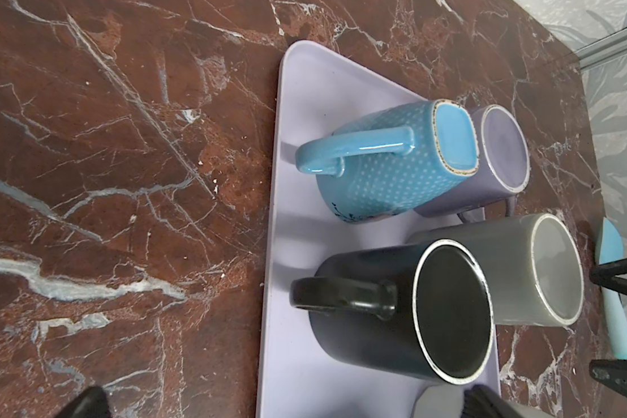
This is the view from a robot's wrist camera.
If a sideways scanning beam hits the black mug at pixel (399, 303) after the lilac mug at pixel (501, 179), is it travelling toward the left or right?
Answer: Left.
Does nudging the lilac mug at pixel (501, 179) on its right side, as the camera sees it, move it farther or closer, relative to the black mug at pixel (399, 303)?
Answer: Closer.
If a function returns true when its first argument is nearer the camera, does `check(the black mug at pixel (399, 303), the lilac mug at pixel (501, 179))` return true?
Answer: Yes.
